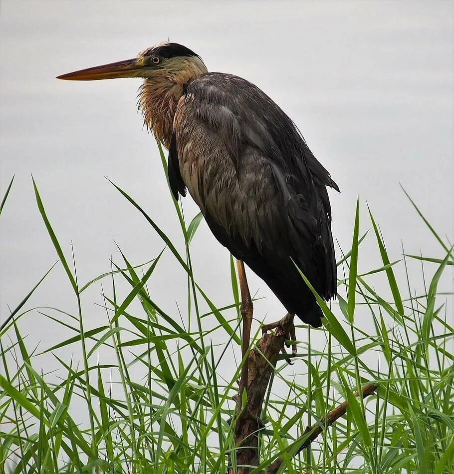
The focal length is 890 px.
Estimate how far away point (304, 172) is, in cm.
139.6
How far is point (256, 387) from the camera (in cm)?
127.3
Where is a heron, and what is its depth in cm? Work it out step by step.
Position in the image: (239, 176)
Opposite edges: (154, 46), (321, 318)
Size in the image = √((321 - 154)² + (318 - 46)²) = 319 px
True size ≈ 50.0 cm
Depth = focal length · true size / size in the image = 890 · 50.0 / 319 = 139.5 cm
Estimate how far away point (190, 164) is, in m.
1.44
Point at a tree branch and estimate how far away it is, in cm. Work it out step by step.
Position in the image: (323, 424)
Opposite edges: (267, 472), (375, 383)
Size in the image = √((375 - 267)² + (472 - 383)²) = 140 px
True size ≈ 18.1 cm
Depth = focal length · true size / size in the image = 890 · 18.1 / 140 = 115.1 cm
